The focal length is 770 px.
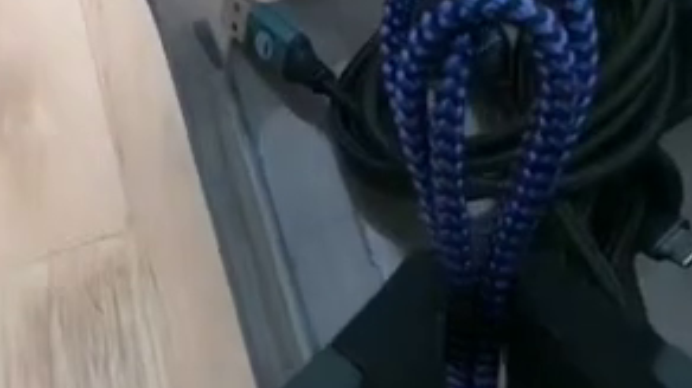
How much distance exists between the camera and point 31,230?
7.95 inches

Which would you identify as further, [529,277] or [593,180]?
[593,180]

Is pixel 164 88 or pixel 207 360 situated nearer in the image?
pixel 207 360

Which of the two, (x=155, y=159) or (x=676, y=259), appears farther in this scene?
(x=155, y=159)

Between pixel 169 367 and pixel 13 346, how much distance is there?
0.039m

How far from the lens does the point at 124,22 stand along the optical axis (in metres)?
0.220

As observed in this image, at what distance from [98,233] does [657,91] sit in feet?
0.458

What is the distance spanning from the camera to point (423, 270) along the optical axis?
97 mm

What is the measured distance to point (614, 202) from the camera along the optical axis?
0.159 metres

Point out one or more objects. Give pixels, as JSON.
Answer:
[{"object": "folded purple-blue braided cable", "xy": [477, 74]}, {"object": "coiled black cable", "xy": [652, 39]}]

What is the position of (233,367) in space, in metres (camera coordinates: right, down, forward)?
(-0.027, 0.041, 0.188)

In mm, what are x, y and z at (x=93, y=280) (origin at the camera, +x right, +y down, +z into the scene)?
(-63, 21, 197)

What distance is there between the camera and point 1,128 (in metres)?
0.211

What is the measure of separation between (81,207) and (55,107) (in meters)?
0.031

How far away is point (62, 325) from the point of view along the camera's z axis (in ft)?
0.635

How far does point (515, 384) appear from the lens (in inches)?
3.66

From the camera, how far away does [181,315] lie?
0.633ft

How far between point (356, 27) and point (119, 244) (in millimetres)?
84
